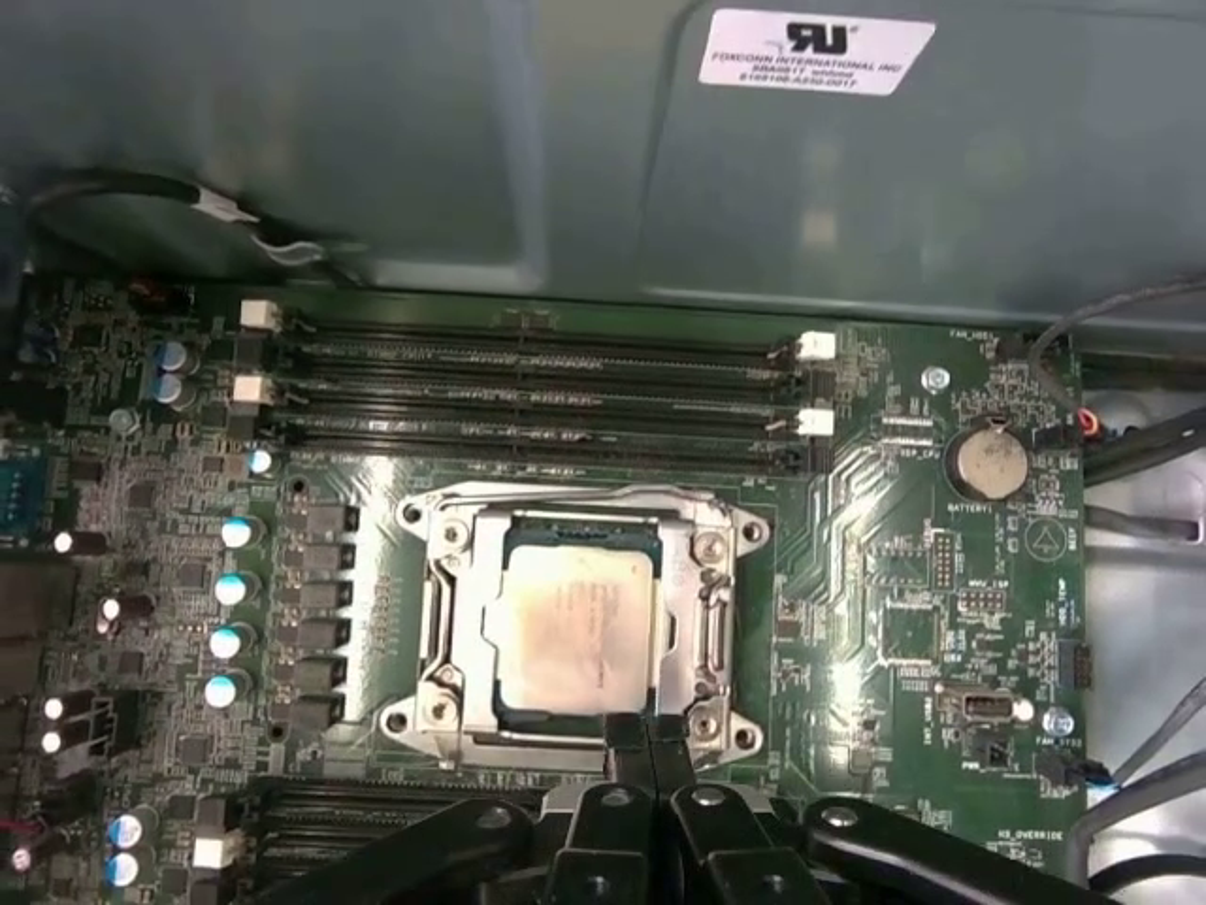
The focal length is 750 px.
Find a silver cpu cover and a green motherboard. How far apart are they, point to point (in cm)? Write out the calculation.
Silver cpu cover: at (554, 630), depth ≈ 19.6 cm
Green motherboard: at (907, 649), depth ≈ 20.6 cm
Gap across the image ≈ 9.7 cm
Depth gap = 20.6 - 19.6 = 1.0 cm
Total distance = √(gap across the image² + depth gap²) = √(9.7² + 1.0²) = 9.8 cm
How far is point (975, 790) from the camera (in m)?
0.203
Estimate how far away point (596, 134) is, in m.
0.131
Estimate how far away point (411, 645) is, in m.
0.202
